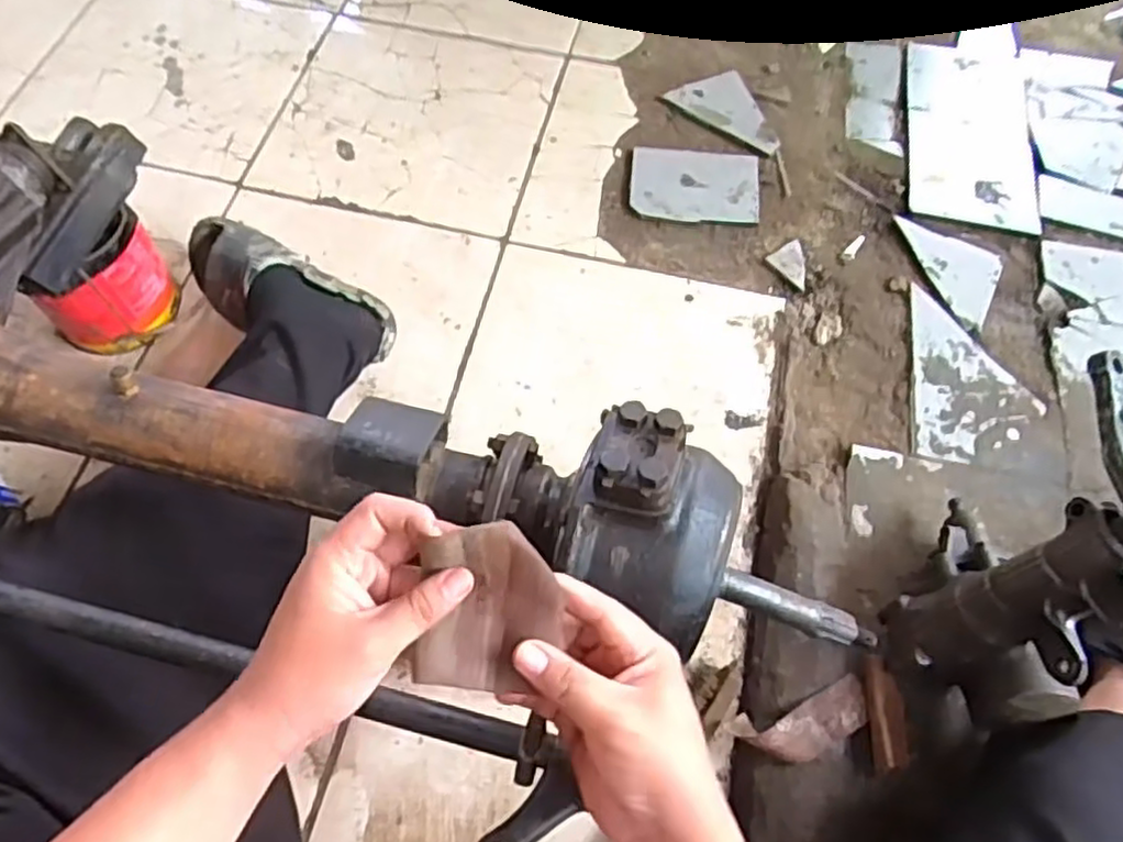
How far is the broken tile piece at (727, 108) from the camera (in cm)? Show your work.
Endpoints: (669, 90), (779, 149)
True span: about 20.0 cm
Span in pixels = sqrt((779 - 669)^2 + (149 - 90)^2) = 125 px
Focal length: about 760 px
Distance = focal length * true span / span in pixels = 760 * 20.0 / 125 = 121.6 cm
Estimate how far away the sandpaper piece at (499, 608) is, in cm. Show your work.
Endpoints: (493, 521), (494, 694)
True span: about 9.6 cm
Span in pixels = sqrt((494 - 493)^2 + (694 - 521)^2) = 173 px
Distance = focal length * true span / span in pixels = 760 * 9.6 / 173 = 42.2 cm
